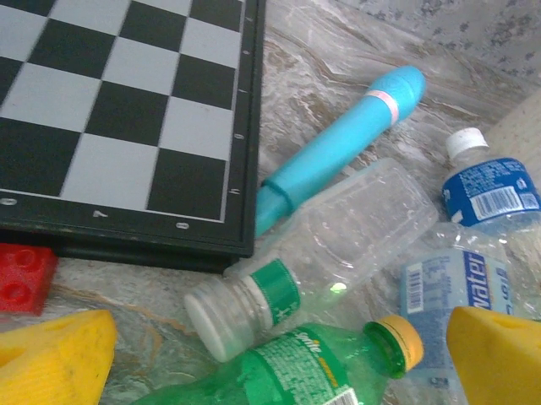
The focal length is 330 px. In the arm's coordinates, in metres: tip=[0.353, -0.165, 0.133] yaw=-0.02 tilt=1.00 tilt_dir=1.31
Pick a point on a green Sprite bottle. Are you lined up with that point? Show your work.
Green Sprite bottle: at (287, 375)
Going straight down, the gripper lands at: (223, 351)
Error right in the picture ≈ 0.025 m
Error up in the picture ≈ -0.010 m
Picture right, in the arm's axes = (cos(yaw), sin(yaw)) = (cos(-0.02), sin(-0.02)) = (1.000, -0.020)
Picture up, in the arm's axes = (-sin(yaw), cos(yaw)) = (0.020, 1.000)
Move = error right · picture right + error up · picture up = 0.025 · (1.000, -0.020) + (-0.010) · (0.020, 1.000) = (0.025, -0.011) m
Goal = tip + move = (0.353, -0.165) + (0.025, -0.011) = (0.378, -0.176) m
Length of the move = √(0.025² + (-0.011)²) = 0.027 m
Lined up (within 0.02 m)? 0.027 ≥ 0.02, so no
